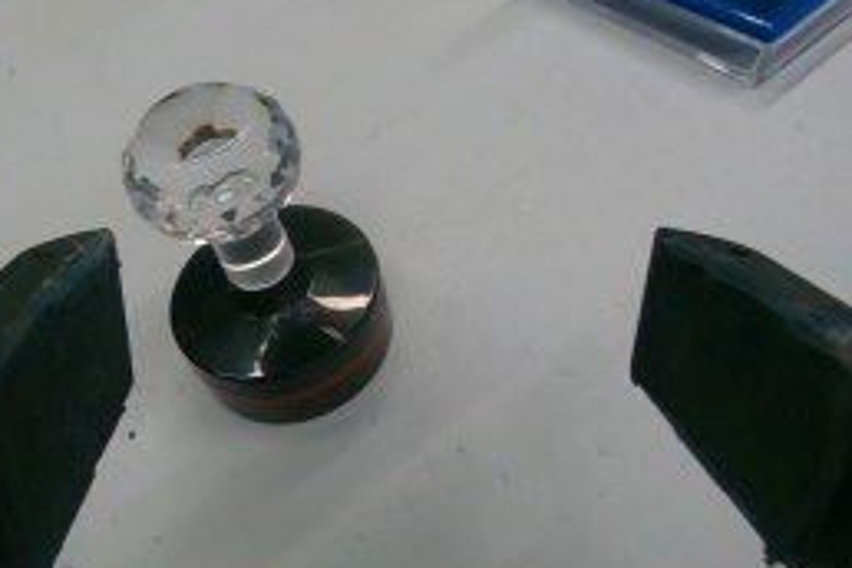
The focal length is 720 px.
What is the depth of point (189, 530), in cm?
16.7
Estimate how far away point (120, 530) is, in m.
0.170
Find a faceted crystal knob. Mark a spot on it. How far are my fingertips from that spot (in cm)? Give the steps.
Where the fingertips would meet: pixel (379, 290), depth: about 10.8 cm
Faceted crystal knob: pixel (213, 146), depth: about 13.3 cm
Ahead = object depth - fingertip depth = 13.3 - 10.8 = 2.5 cm
Right of the fingertips: about -3.0 cm
Down from the fingertips: about -2.8 cm
Total distance = sqrt(ahead^2 + right^2 + down^2) = sqrt(2.5^2 + (-3.0)^2 + (-2.8)^2) = 4.8 cm
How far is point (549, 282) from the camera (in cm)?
18.5
